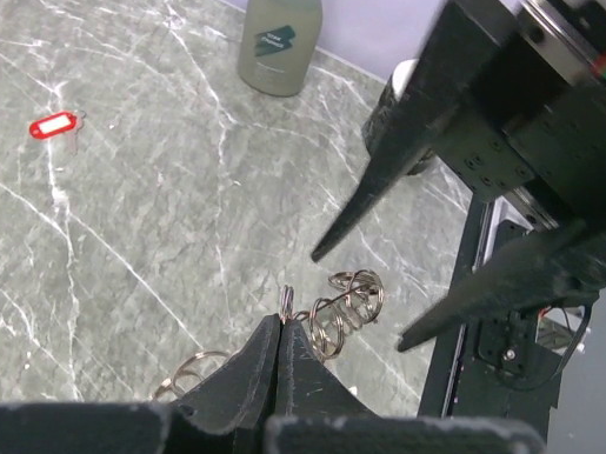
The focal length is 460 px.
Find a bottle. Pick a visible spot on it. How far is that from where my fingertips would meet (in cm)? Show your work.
Where the fingertips would meet: at (283, 328), depth ≈ 14.9 cm
Bottle: at (284, 17), depth ≈ 48.8 cm
Ahead = object depth − fingertip depth = 48.8 − 14.9 = 33.9 cm
Right of the fingertips ≈ -1.3 cm
Down from the fingertips ≈ -29.1 cm
Total distance = √(ahead² + right² + down²) = √(33.9² + (-1.3)² + (-29.1)²) = 44.7 cm
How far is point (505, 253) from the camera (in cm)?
19.5
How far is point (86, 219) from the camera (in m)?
0.468
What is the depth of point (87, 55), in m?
0.544
